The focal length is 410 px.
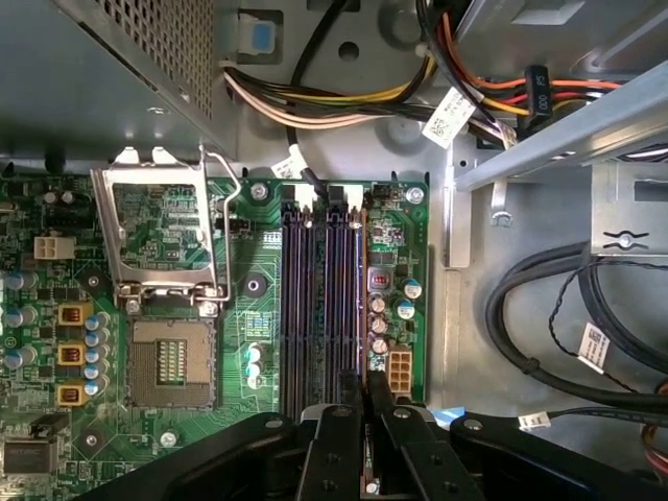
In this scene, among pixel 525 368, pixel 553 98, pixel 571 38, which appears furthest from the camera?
pixel 525 368

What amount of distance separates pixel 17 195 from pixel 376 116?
6.73 inches

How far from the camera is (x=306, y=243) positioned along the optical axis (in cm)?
18.6

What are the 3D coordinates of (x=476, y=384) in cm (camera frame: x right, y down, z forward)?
(7.2, 6.6, 20.8)

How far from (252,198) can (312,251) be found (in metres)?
0.037

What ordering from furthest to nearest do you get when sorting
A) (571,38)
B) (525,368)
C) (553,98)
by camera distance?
(525,368)
(553,98)
(571,38)

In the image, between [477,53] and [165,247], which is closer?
[477,53]

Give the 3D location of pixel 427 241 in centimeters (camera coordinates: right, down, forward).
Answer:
(4.3, -0.6, 19.2)

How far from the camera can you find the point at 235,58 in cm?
19.3

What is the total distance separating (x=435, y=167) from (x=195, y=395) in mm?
157

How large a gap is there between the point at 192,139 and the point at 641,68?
19.0cm

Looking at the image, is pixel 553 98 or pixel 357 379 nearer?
pixel 357 379

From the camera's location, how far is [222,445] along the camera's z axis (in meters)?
0.093

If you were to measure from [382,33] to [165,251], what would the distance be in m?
0.147

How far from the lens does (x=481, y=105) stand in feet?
0.512

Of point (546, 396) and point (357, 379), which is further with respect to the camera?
point (546, 396)

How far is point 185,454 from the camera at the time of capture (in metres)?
0.088

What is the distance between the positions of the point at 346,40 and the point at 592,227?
139mm

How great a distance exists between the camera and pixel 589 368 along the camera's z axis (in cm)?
20.4

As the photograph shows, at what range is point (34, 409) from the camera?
0.191 meters

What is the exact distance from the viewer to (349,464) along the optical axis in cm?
8.5

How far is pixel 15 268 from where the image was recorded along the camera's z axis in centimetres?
19.0

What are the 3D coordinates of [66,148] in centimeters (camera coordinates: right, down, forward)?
(-11.6, -4.6, 17.7)
